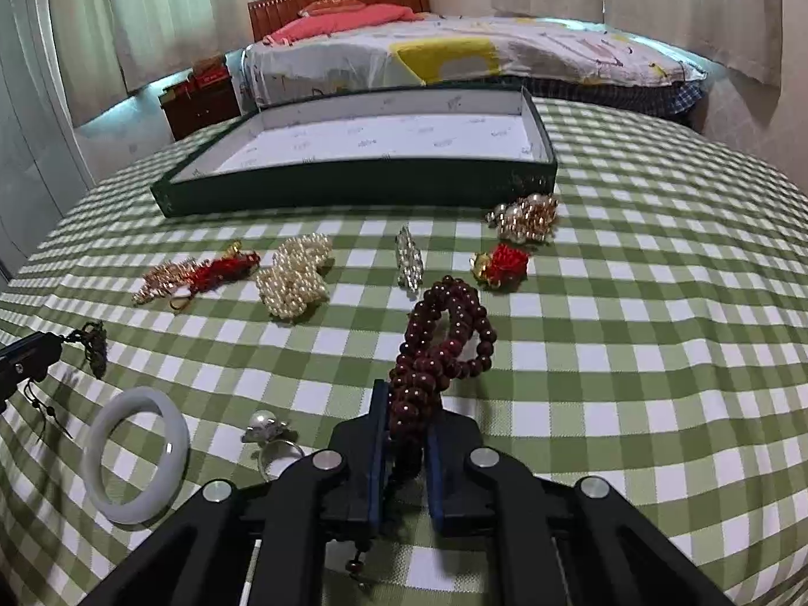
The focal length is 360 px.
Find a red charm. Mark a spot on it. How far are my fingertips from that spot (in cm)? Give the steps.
Where the fingertips would meet: pixel (404, 401), depth: about 12.9 cm
Red charm: pixel (503, 264), depth: about 16.4 cm
Forward = object depth - fingertip depth = 16.4 - 12.9 = 3.5 cm
Right of the fingertips: about 4.7 cm
Down from the fingertips: about -5.5 cm
Total distance = sqrt(forward^2 + right^2 + down^2) = sqrt(3.5^2 + 4.7^2 + (-5.5)^2) = 8.0 cm
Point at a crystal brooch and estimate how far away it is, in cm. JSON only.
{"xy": [409, 264], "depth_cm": 18.0}
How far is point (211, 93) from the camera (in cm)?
163.7
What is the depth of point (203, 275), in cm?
19.1
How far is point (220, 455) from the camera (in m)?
0.122
